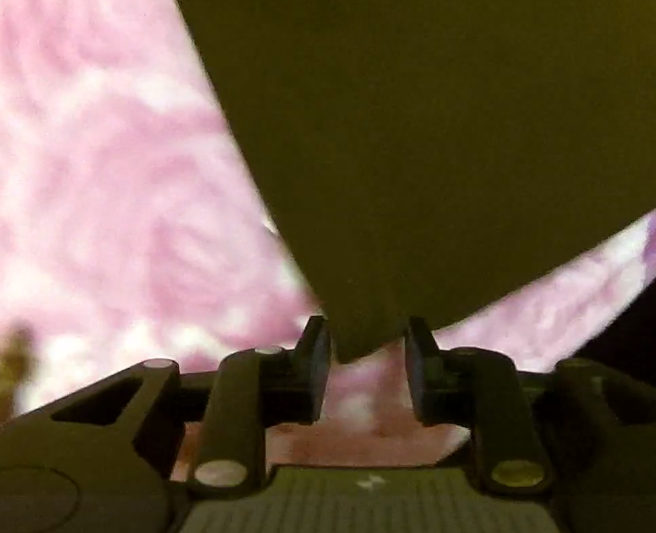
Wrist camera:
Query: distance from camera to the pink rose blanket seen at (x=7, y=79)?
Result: That's 16.5 centimeters.
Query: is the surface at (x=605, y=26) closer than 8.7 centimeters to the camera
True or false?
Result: false
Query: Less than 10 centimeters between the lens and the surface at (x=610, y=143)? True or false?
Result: false
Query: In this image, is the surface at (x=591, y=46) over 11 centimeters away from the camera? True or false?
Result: true
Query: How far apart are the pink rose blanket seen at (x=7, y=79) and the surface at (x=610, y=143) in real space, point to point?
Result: Estimated: 27.1 centimeters.
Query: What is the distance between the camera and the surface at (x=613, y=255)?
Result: I'd say 21.3 centimeters.
